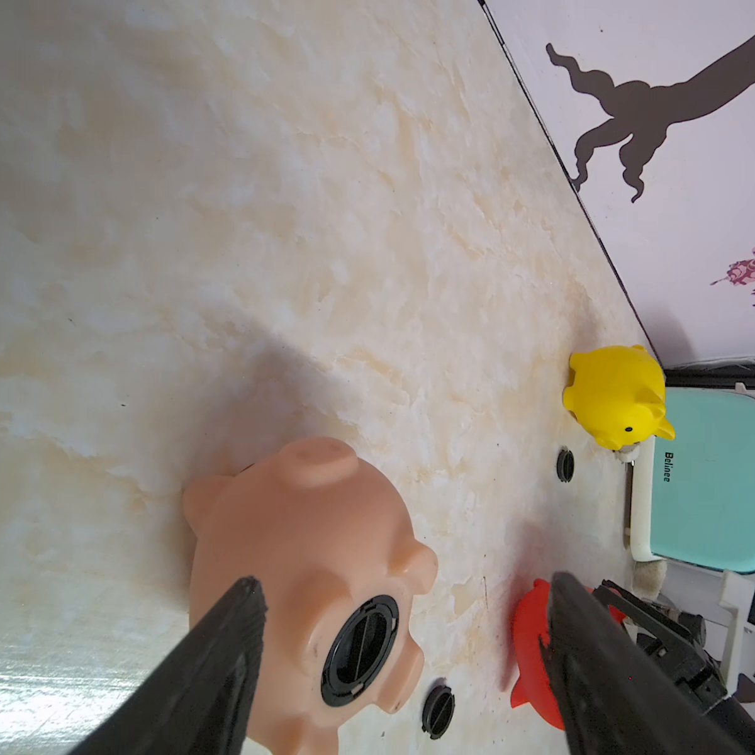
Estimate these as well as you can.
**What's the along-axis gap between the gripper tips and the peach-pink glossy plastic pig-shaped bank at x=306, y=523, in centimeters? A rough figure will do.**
About 6 cm.

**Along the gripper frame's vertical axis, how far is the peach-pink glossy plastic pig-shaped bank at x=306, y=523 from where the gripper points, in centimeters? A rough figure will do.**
Move the gripper 4 cm down.

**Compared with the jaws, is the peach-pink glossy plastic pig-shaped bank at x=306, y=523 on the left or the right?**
Left, that's it.

